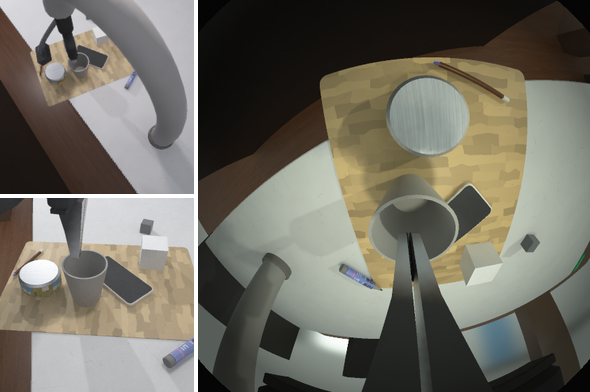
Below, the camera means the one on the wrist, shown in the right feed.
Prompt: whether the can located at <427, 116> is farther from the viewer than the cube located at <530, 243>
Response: No.

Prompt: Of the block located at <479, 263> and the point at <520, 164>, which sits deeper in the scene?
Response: The block located at <479, 263>.

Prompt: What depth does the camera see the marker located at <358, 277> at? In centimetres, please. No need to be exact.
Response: 28 centimetres.

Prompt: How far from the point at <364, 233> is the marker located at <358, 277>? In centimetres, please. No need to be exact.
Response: 11 centimetres.

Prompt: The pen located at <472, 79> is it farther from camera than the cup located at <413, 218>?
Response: No.

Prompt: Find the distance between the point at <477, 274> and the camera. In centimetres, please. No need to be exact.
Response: 21 centimetres.

